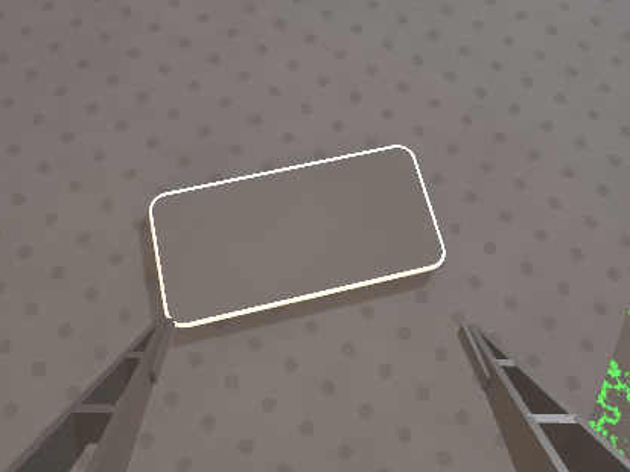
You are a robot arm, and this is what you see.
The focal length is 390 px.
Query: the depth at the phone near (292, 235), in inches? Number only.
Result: 7.9
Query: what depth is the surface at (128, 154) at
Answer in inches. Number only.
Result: 8.3
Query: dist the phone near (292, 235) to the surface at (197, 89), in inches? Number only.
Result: 4.2
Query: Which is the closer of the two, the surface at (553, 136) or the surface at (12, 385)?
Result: surface at (12, 385)
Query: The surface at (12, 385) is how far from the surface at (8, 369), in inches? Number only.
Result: 0.3
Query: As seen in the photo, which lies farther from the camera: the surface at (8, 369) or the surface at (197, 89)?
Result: surface at (197, 89)
